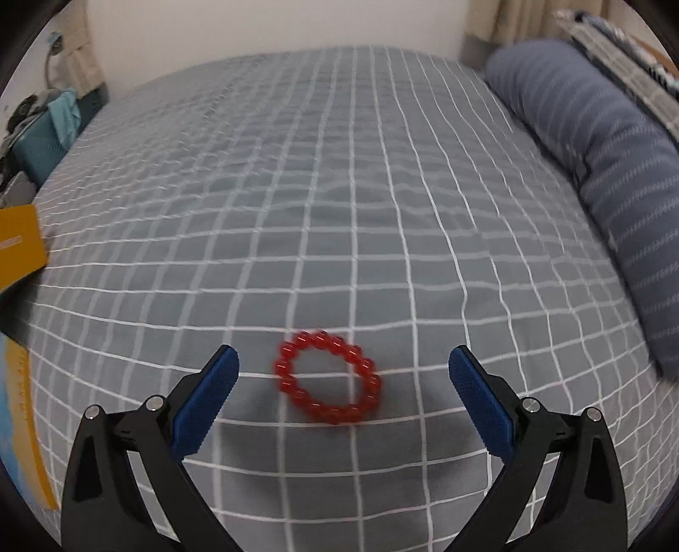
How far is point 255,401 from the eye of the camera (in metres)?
0.17

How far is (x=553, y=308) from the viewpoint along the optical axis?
0.699ft

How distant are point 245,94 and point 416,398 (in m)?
0.69

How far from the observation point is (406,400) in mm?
171

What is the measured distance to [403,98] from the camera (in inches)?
19.21

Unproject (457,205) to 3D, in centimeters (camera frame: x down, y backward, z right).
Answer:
(-9.0, -30.1, 14.0)

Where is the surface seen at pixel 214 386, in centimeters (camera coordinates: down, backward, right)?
(4.2, -8.4, -5.0)

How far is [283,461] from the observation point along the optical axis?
0.468ft

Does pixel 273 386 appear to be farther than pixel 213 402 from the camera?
Yes

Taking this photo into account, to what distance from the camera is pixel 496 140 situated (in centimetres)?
42.2

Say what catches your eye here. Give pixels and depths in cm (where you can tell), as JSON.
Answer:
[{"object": "red beaded bracelet", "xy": [329, 378]}, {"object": "grey checked bedspread", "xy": [340, 212], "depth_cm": 28.2}]

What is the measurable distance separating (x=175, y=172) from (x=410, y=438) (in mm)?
465

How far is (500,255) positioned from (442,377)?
0.16 metres

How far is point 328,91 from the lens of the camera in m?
0.49

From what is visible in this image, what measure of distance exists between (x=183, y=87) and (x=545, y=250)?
97.2cm

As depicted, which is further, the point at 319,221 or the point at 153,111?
the point at 153,111

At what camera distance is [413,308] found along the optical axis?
0.697 feet

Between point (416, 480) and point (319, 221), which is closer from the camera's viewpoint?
point (416, 480)
